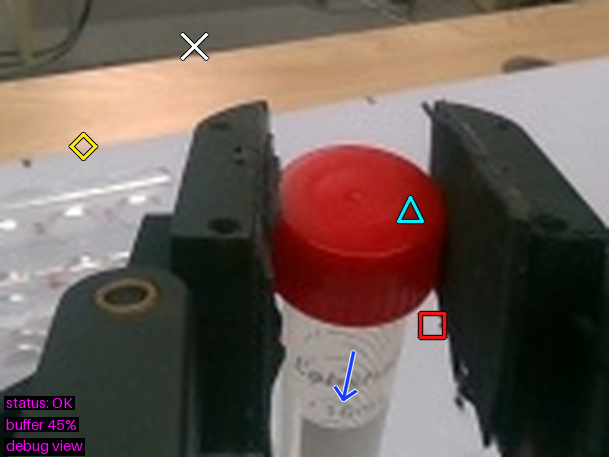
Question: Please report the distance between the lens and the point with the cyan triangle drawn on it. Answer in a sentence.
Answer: The distance between the lens and the point with the cyan triangle drawn on it is 97 mm.

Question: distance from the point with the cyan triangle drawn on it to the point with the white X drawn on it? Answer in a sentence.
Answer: The Euclidean distance from the point with the cyan triangle drawn on it to the point with the white X drawn on it measures 1683 mm.

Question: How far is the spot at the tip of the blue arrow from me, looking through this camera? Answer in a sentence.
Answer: The depth of the spot at the tip of the blue arrow is 116 mm.

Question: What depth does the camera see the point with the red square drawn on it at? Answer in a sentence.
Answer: Relative to the camera, the point with the red square drawn on it sits at a depth of 355 mm.

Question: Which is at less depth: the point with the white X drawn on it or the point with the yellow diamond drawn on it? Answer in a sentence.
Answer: Between the point with the yellow diamond drawn on it and the point with the white X drawn on it, the nearer to the camera turns out to be the point with the yellow diamond drawn on it.

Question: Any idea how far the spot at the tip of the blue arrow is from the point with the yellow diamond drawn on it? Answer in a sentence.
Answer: The real-world distance between the spot at the tip of the blue arrow and the point with the yellow diamond drawn on it is approximately 354 mm.

